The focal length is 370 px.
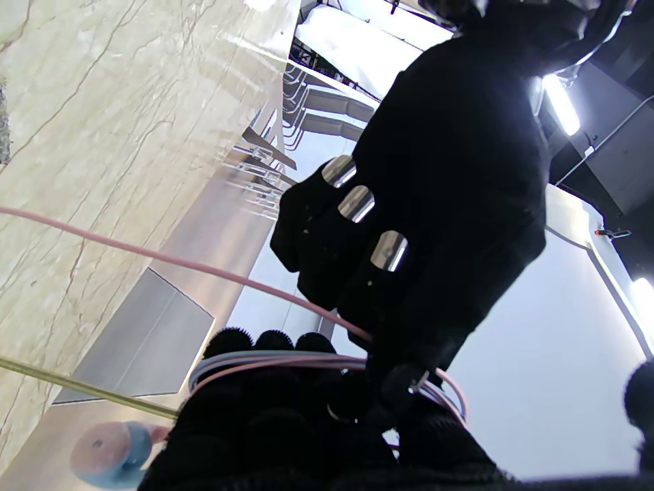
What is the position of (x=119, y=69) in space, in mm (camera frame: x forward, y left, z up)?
(304, 166, 141)

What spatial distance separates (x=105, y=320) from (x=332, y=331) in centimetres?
35.1

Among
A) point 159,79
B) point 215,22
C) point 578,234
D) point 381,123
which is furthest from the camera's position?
point 578,234

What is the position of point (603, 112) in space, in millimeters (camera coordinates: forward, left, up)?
(3222, -2503, 1203)

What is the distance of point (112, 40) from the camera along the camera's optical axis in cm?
28.2

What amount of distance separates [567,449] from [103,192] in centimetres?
85.6

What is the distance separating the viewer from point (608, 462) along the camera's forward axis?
0.686 m

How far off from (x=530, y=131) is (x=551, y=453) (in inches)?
30.30

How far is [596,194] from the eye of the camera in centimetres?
306.5

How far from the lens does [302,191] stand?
14.2cm

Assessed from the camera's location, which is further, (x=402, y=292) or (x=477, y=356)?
(x=477, y=356)

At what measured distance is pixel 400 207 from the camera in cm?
13.2

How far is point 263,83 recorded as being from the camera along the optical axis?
80.7cm

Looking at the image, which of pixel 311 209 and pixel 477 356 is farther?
pixel 477 356

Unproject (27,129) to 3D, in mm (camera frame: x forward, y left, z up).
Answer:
(237, 186, 72)

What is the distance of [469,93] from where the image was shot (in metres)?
0.125

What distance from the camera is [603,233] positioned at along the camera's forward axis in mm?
1298

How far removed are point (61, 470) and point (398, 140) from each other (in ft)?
1.664

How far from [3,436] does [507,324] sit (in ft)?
2.858

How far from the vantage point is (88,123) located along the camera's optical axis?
0.293 m

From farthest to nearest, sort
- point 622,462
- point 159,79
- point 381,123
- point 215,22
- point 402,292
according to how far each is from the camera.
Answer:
point 622,462 > point 215,22 > point 159,79 > point 381,123 > point 402,292

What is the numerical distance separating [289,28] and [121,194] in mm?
633

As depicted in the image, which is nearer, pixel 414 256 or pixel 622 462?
pixel 414 256
